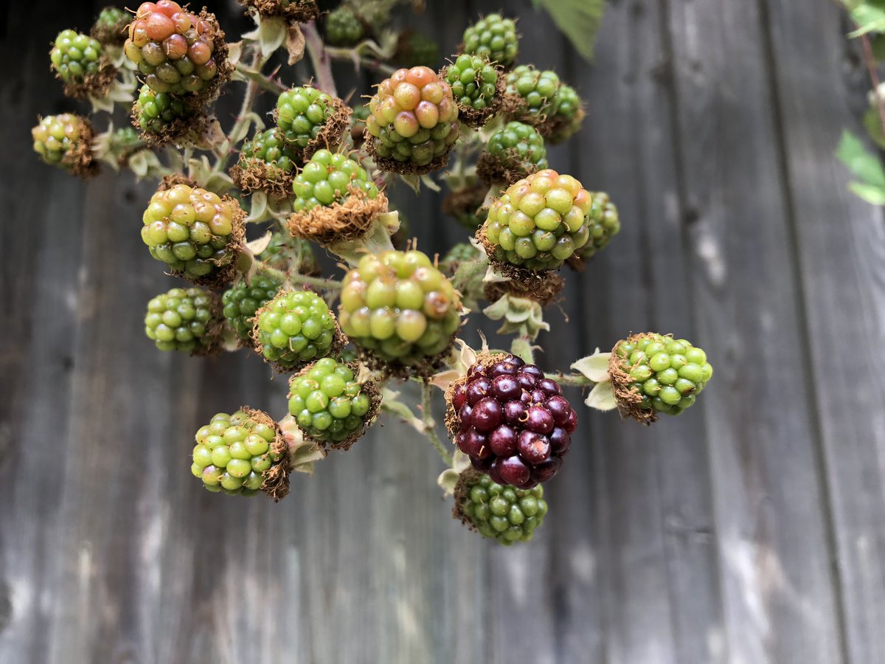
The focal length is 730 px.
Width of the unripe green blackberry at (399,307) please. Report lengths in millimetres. Just about 15 mm.
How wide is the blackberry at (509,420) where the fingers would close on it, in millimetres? Just about 16 mm.
